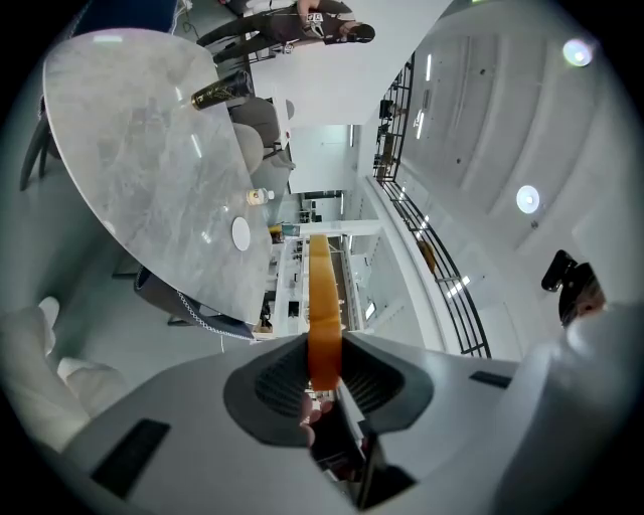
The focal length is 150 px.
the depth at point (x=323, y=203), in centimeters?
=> 623.2 cm
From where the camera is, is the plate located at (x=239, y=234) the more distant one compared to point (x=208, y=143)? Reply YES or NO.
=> YES
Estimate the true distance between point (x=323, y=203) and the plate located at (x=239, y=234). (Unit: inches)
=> 238.0 in
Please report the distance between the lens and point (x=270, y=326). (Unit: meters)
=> 2.189 m
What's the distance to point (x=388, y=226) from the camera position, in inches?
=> 114.8 in
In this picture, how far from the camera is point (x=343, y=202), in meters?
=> 6.189 m
